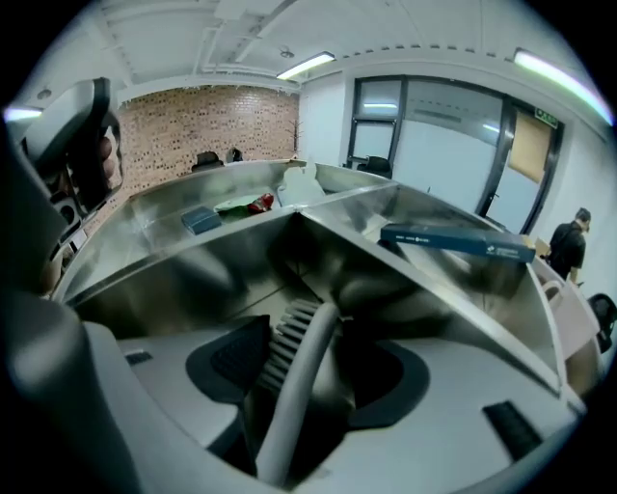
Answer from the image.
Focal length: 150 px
Work out how far the point at x=351, y=180 is from the camera's viewpoint. 30.5 cm.
Work out how far the point at x=239, y=171 is from the camera's viewpoint. 35.8 cm.
Work out how far the point at x=411, y=150 is from the camera's viewpoint. 194.2 cm.
Work out how far the point at x=434, y=213 is from the camera's viewpoint. 20.0 cm.
